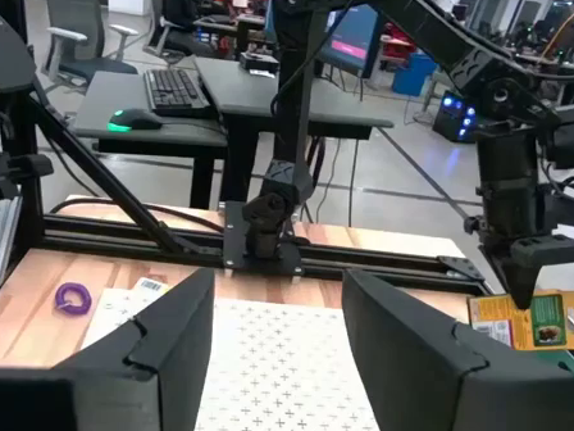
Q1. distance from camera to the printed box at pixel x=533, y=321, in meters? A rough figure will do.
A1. about 0.55 m

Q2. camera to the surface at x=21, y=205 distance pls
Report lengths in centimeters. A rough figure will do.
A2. about 56 cm

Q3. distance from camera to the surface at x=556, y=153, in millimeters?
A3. about 465 mm

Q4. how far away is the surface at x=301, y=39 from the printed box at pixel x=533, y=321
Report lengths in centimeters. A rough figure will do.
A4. about 45 cm

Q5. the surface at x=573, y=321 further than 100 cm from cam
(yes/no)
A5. no

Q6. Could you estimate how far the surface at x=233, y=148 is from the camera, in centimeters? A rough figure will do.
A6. about 103 cm

